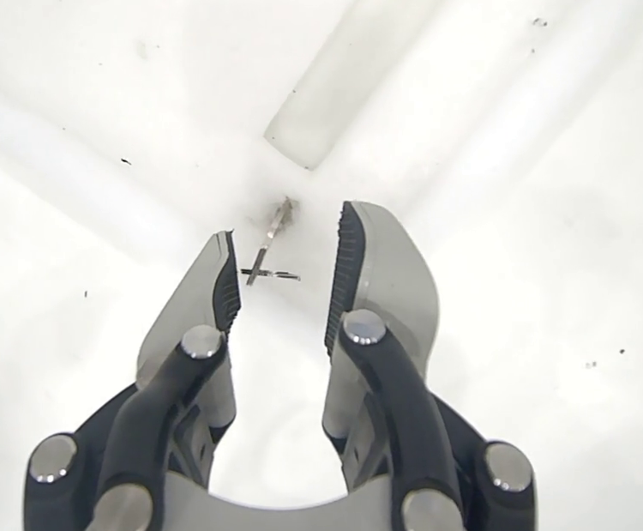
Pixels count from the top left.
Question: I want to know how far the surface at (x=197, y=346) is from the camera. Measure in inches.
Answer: around 3.2 inches

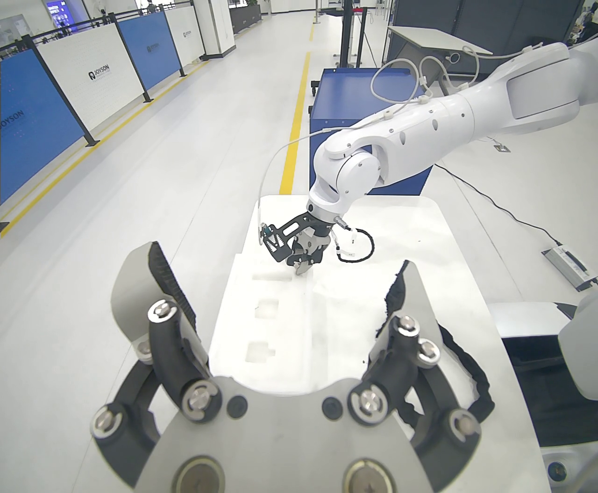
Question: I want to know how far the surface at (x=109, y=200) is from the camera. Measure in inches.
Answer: around 74.1 inches

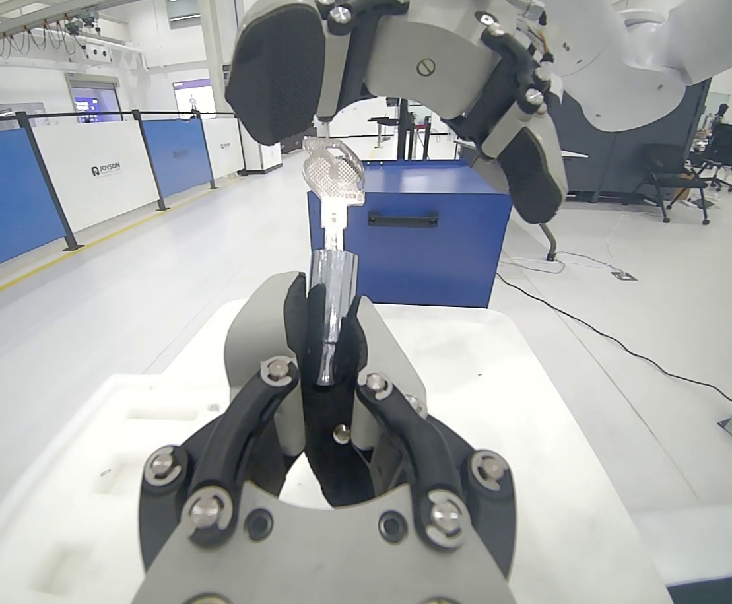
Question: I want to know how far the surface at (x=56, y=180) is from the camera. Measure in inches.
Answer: around 94.8 inches

